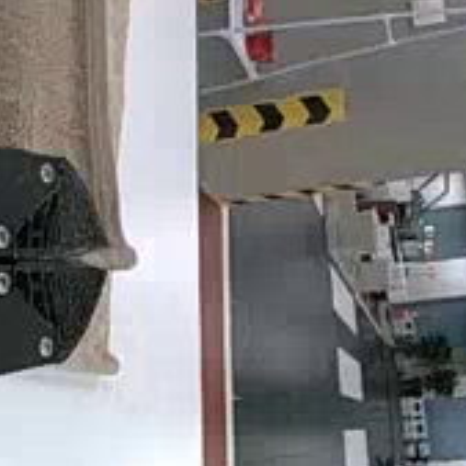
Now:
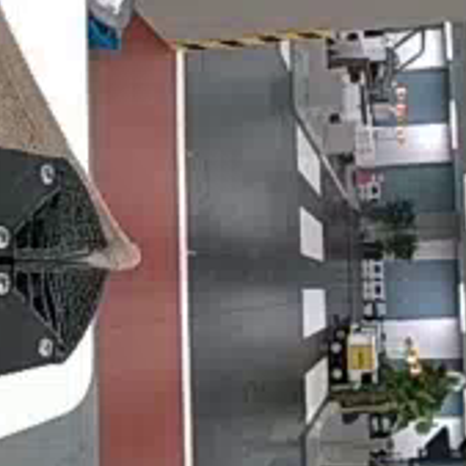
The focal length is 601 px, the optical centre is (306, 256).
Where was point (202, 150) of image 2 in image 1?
[245, 295]
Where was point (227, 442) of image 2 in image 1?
out of view
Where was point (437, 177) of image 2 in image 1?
out of view
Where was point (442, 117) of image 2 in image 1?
out of view
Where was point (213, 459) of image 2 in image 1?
out of view
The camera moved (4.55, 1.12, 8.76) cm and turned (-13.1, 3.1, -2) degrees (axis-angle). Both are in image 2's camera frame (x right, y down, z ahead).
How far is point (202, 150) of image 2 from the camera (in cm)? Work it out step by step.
In image 1: (245, 295)
Lens distortion: small
Without the rotation = (245, 295) rotated by (13.1, -3.1, 2) degrees = (212, 154)
Parallax in x = 212 - 202 = 10 px
Pixels from centre = 212 - 306 = -94 px
Depth = (focal length × move right - pixels from centre × move ahead) / parallax = (601 × 4.55 - (-94) × 8.76) / 10 = (2734.55 - (-823.44)) / 10 = 3557.99 / 10 = 355.8 cm
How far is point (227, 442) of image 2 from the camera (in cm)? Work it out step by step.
In image 1: out of view, so can't triangulate
Estimated depth ≈ 366.2 cm
